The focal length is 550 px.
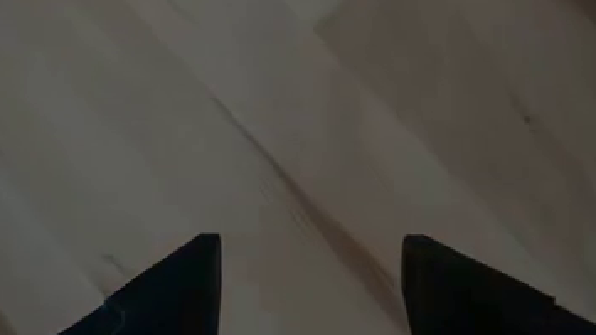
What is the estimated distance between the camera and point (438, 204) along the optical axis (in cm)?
21.3

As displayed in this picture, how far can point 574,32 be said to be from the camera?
0.687 ft

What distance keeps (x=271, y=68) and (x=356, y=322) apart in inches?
4.17

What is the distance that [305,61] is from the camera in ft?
0.72

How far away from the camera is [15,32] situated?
23.0 centimetres

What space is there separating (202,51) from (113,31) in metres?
0.04

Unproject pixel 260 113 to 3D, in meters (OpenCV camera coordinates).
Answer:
(-0.016, -0.022, 0.220)

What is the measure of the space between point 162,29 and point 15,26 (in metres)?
0.07

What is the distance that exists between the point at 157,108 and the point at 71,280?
82 millimetres

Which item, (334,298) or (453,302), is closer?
(453,302)

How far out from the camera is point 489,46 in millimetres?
212

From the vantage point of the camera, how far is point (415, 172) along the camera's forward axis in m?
0.21

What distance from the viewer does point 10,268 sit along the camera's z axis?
0.23 meters

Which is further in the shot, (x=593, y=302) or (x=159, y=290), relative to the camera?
(x=593, y=302)

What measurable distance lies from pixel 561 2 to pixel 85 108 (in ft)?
0.64

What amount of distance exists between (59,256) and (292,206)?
102mm

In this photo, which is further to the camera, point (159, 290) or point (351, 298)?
point (351, 298)

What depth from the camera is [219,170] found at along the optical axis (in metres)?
0.22

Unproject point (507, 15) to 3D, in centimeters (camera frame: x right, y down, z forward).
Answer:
(7.9, -5.8, 21.2)

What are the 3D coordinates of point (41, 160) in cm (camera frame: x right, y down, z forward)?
(-11.1, -0.3, 22.9)

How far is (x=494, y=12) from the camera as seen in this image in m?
0.21
